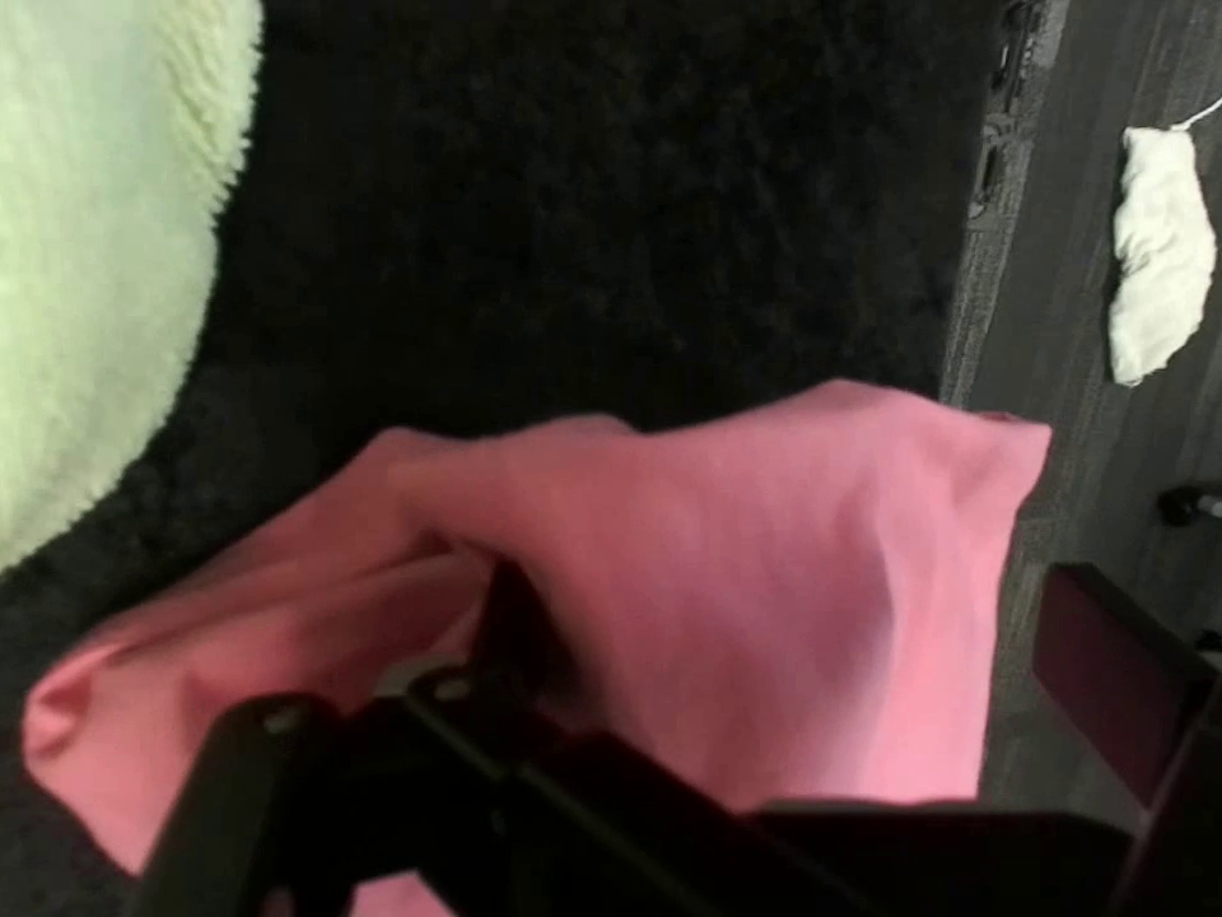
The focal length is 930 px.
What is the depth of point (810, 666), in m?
0.161
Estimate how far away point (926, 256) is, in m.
0.208
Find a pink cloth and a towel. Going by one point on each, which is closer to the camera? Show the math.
Pink cloth: pixel (761, 549), depth ≈ 16.1 cm
Towel: pixel (21, 138), depth ≈ 9.5 cm
Comparison: 9.5 < 16.1
Closer: towel
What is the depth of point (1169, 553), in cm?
179.7
